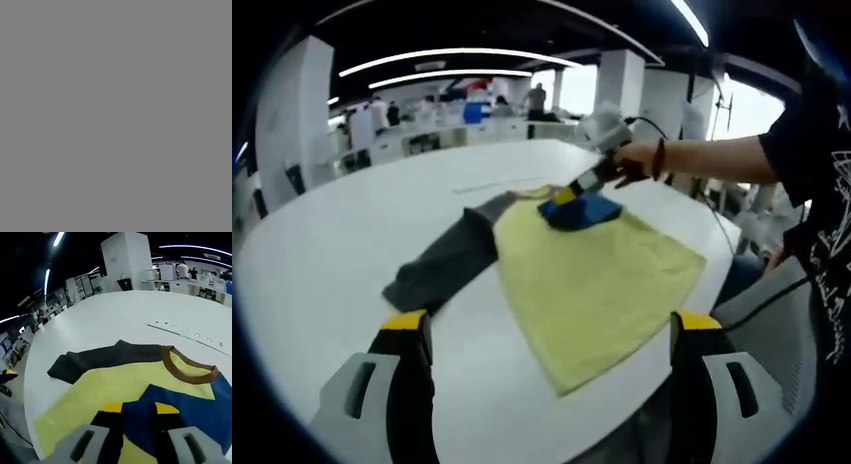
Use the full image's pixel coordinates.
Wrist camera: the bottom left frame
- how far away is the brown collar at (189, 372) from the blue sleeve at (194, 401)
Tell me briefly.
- About 6 cm apart.
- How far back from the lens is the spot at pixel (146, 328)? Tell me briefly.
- I'd estimate 33 cm.
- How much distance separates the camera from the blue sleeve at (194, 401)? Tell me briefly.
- The depth is 11 cm.
